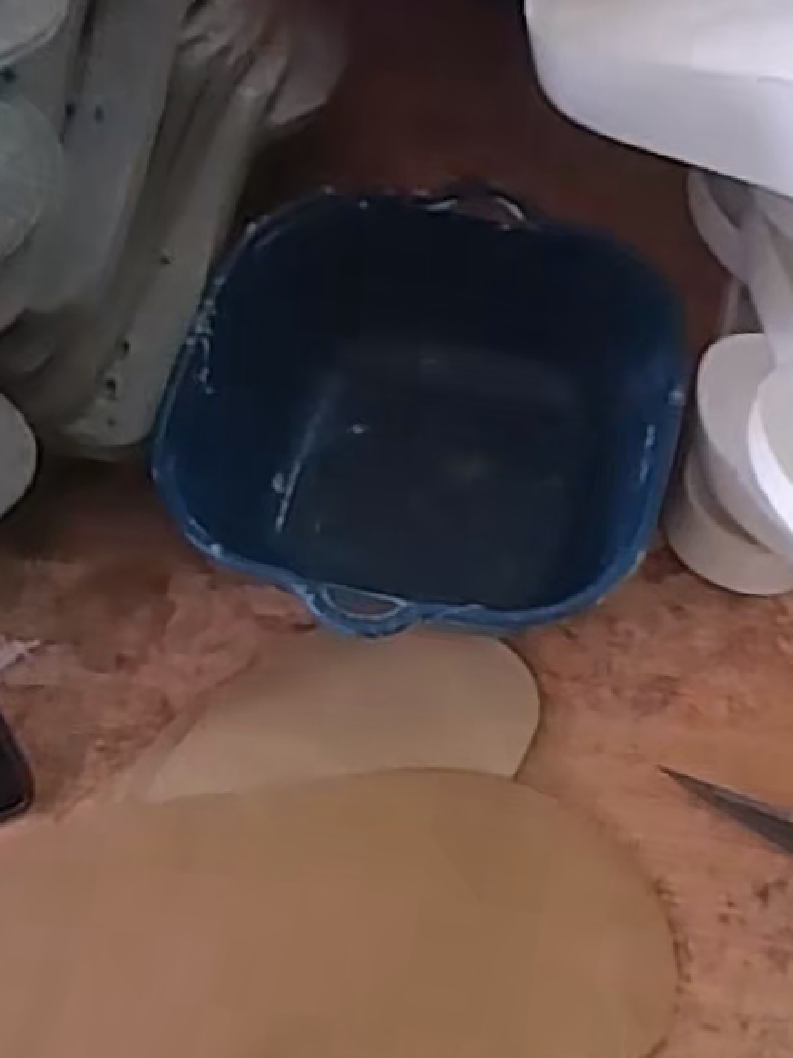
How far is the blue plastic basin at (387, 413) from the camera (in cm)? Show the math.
Edge pixels: (157, 417), (684, 413)
Physical size ~ 21.5 cm
Apparent size = sqrt((684 - 157)**2 + (417 - 413)**2) = 527 px
Focal length ~ 1160 px
Depth = focal length * physical size / apparent size = 1160 * 21.5 / 527 = 47.3 cm
